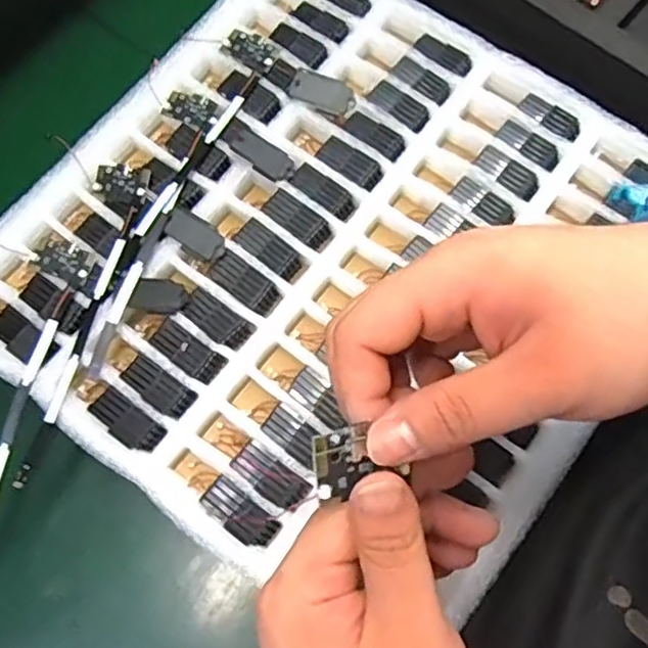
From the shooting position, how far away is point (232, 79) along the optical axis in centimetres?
41.2

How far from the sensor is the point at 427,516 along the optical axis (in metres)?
0.244

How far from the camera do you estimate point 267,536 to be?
325 millimetres

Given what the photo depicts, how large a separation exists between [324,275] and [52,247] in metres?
0.159

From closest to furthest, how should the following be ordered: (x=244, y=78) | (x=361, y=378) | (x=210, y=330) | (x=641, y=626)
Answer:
1. (x=361, y=378)
2. (x=641, y=626)
3. (x=210, y=330)
4. (x=244, y=78)

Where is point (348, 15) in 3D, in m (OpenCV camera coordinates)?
(0.016, -0.202, 0.418)

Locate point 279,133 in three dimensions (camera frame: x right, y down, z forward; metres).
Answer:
(-0.028, -0.118, 0.396)

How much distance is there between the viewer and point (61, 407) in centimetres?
34.6

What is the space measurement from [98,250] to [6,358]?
78 mm

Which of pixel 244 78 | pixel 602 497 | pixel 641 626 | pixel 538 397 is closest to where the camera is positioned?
pixel 538 397

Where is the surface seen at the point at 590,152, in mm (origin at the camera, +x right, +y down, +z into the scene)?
(161, -104, 386)

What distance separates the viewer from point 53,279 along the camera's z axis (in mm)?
367

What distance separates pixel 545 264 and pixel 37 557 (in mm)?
331

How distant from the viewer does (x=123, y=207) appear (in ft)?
1.259

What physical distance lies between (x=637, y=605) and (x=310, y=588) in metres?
0.144

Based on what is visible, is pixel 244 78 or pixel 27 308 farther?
pixel 244 78

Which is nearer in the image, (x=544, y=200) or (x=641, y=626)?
(x=641, y=626)

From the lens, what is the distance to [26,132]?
0.547m

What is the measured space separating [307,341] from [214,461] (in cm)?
8.5

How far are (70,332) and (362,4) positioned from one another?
282 millimetres

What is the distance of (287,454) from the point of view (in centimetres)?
33.6

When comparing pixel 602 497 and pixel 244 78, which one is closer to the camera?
pixel 602 497

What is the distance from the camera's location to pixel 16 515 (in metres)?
0.374
